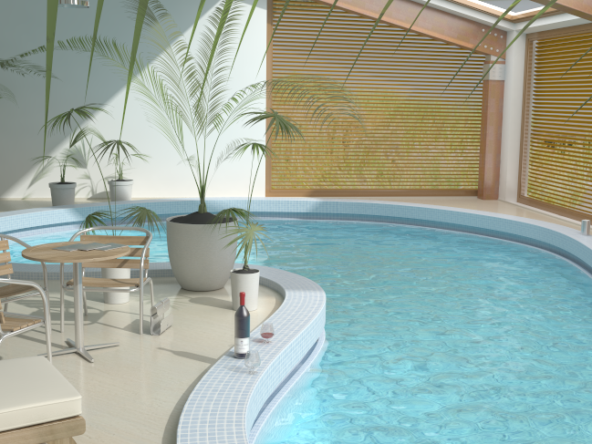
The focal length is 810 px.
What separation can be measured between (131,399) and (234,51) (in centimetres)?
999

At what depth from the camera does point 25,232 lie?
11.9 metres

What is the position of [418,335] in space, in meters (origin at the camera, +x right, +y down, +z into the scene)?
(1.08, 1.00, 7.06)

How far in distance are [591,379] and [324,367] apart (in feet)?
6.61

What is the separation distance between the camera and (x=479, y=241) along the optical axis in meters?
11.9

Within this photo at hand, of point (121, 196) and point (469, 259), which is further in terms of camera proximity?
point (121, 196)

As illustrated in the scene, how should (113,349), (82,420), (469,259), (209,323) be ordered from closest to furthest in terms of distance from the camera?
1. (82,420)
2. (113,349)
3. (209,323)
4. (469,259)

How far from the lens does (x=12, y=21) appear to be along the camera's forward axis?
13406mm

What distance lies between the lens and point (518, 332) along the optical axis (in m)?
7.16

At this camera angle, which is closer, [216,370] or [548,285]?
[216,370]

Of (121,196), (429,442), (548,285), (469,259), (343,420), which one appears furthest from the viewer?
(121,196)

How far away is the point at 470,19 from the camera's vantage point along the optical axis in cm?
1421

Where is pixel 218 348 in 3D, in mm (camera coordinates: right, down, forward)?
(-548, 903, 5815)

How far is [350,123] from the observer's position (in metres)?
21.9

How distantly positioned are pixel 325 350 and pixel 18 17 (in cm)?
934

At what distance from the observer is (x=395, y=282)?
9.12 m

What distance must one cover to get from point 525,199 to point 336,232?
392 cm

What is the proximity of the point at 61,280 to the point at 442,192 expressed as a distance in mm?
10091

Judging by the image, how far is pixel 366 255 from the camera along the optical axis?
10.7 m

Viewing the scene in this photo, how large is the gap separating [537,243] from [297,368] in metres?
6.35

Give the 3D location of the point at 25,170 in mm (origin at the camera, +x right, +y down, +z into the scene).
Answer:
(-4463, -847, 13787)

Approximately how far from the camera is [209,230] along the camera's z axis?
24.0 ft

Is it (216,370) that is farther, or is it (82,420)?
(216,370)
